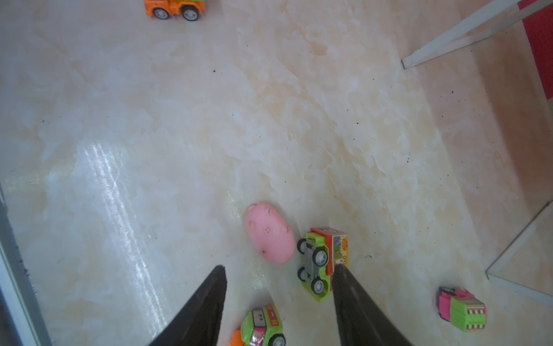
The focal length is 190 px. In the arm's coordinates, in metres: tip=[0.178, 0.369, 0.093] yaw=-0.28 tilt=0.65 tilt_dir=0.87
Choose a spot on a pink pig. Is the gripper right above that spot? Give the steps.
Pink pig: at (269, 231)
Where the gripper would land: (255, 244)
Error right in the image ≈ 0.010 m
Error up in the image ≈ 0.009 m
Image right, in the arm's axes = (cos(yaw), sin(yaw)) = (cos(-0.28), sin(-0.28)) = (0.961, -0.276)
Image up, in the arm's axes = (-sin(yaw), cos(yaw)) = (0.276, 0.961)
Move = error right × image right + error up × image up = 0.010 × (0.961, -0.276) + 0.009 × (0.276, 0.961) = (0.012, 0.006) m
Goal = tip + move = (0.178, 0.369) + (0.012, 0.006) = (0.190, 0.375) m
Distance to move = √(0.012² + 0.006²) = 0.013 m
Lined up (within 0.02 m)? 0.013 < 0.02, so yes
